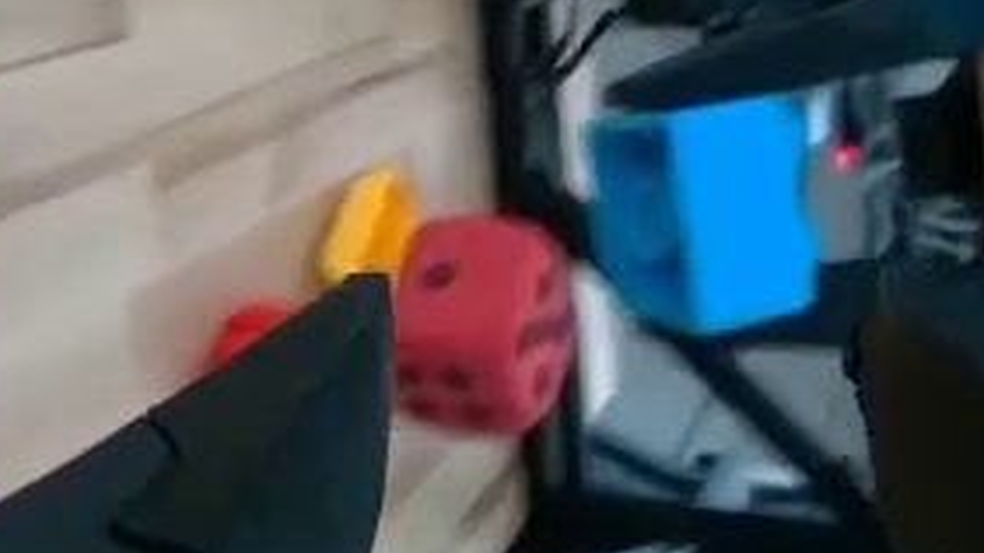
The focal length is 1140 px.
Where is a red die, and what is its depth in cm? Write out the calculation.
Location: (481, 327)
Opposite edges: (483, 215), (483, 435)
Apparent span = 435 − 215 = 220 px
Real span ≈ 10.3 cm
Distance = focal length × real span ÷ apparent span = 1140 × 10.3 ÷ 220 = 53.4 cm
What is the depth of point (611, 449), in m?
0.782
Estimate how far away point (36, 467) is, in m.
0.359
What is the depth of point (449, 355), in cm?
50.8
